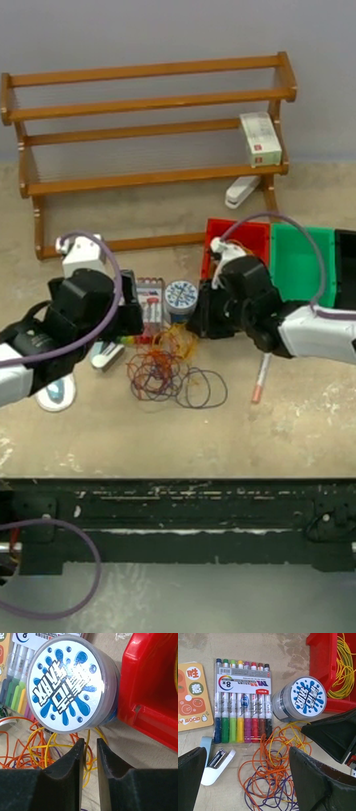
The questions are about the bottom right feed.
- how far r the fingers from the marker pack at <242, 703>
- 13.1 centimeters, roughly.
